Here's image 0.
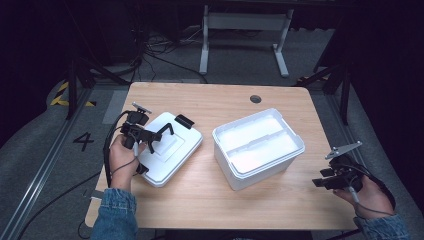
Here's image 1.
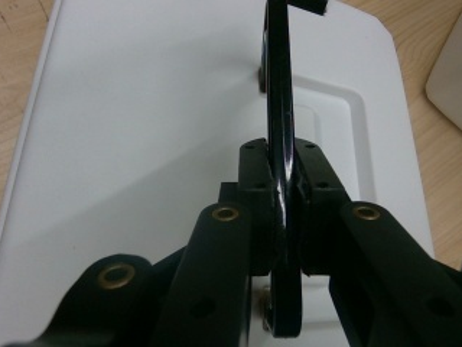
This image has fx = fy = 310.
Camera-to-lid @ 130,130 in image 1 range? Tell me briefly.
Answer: Somewhere near 18.1 centimetres.
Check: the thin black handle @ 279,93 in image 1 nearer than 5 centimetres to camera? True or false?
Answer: false
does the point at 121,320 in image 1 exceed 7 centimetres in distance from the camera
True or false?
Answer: false
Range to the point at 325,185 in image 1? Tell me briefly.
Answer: Around 8.5 centimetres.
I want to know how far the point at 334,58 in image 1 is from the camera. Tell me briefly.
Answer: That's 22.2 centimetres.
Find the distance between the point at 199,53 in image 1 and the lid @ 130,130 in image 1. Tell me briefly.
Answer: That's roughly 6.6 centimetres.
